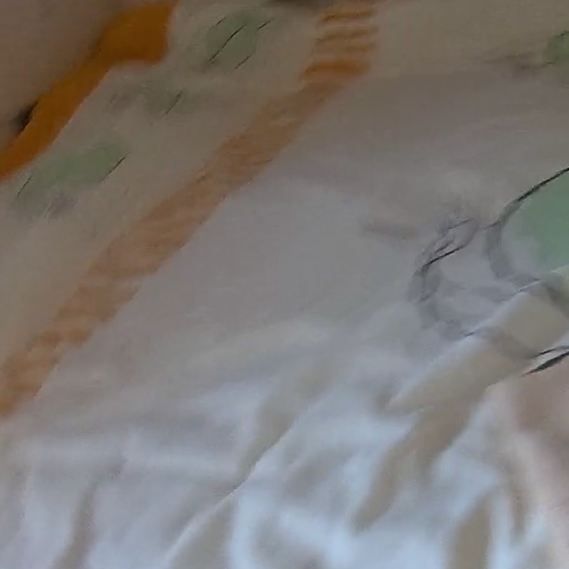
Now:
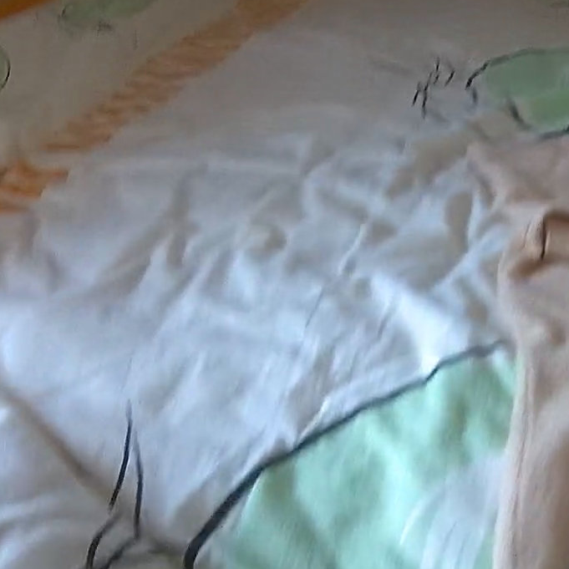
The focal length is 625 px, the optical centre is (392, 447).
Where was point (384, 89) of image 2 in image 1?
[377, 274]
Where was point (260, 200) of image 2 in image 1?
[179, 538]
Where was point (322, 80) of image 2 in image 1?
[297, 268]
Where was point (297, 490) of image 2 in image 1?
out of view
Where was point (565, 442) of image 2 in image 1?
out of view
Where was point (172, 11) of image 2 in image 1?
[142, 173]
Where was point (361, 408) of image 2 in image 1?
out of view
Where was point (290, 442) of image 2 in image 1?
out of view
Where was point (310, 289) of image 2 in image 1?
out of view
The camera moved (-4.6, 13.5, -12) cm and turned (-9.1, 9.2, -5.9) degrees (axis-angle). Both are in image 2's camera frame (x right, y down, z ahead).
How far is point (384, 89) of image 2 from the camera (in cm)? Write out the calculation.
Same point in image 1: (377, 274)
Lens distortion: too large to triangulate
Estimated depth ≈ 45.7 cm
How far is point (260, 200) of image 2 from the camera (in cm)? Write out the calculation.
Same point in image 1: (179, 538)
Lens distortion: too large to triangulate
Estimated depth ≈ 34.2 cm
